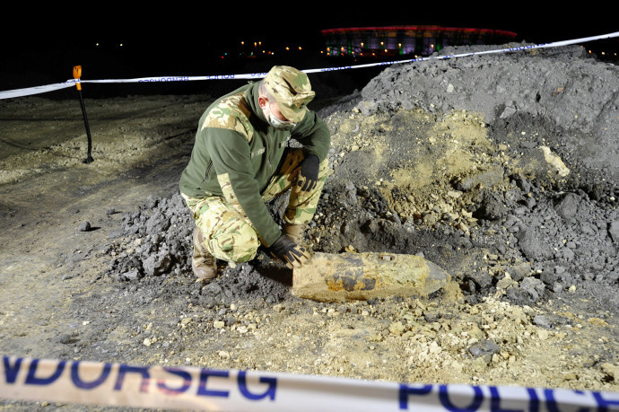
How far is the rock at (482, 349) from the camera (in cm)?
238.4
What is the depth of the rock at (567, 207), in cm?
356.1
